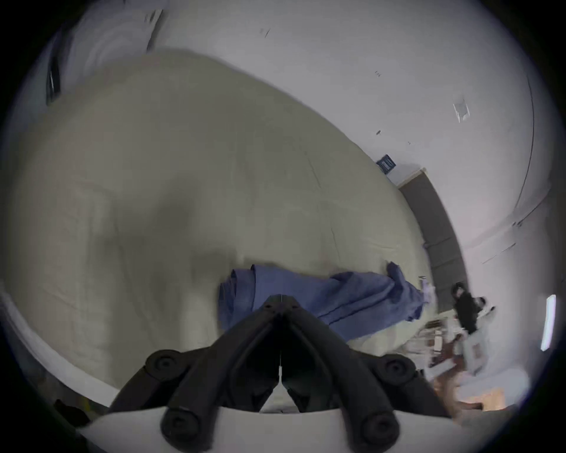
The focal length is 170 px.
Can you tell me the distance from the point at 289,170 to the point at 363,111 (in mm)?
973

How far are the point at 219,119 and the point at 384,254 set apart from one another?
54.7cm

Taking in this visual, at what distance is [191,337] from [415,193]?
5.325 feet

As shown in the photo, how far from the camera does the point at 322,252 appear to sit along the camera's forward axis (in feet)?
0.866

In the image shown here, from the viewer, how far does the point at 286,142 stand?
0.345 meters

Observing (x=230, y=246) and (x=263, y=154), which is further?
(x=263, y=154)

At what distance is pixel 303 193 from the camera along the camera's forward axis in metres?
0.296

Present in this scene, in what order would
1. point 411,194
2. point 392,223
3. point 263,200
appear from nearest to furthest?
point 263,200
point 392,223
point 411,194

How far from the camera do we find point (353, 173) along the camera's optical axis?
0.549 m

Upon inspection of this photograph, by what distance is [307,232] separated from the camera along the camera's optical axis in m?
0.260

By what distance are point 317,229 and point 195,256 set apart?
19.4cm

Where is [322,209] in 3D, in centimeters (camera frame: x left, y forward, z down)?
(-7.4, 31.2, -3.4)

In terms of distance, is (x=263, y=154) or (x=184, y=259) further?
(x=263, y=154)

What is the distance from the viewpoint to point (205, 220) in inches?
6.73

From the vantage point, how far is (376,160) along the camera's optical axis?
45.89 inches

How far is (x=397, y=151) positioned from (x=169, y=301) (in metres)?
1.538

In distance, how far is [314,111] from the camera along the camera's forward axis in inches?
29.03

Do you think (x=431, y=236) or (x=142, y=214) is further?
(x=431, y=236)

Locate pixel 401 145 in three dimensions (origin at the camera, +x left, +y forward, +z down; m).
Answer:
(-0.934, 1.002, -0.643)

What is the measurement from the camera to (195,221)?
6.45 inches

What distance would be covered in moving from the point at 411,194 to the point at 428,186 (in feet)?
0.577

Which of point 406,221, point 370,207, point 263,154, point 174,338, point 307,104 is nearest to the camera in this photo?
point 174,338

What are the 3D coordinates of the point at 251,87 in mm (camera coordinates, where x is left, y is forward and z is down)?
(102, 411, -451)
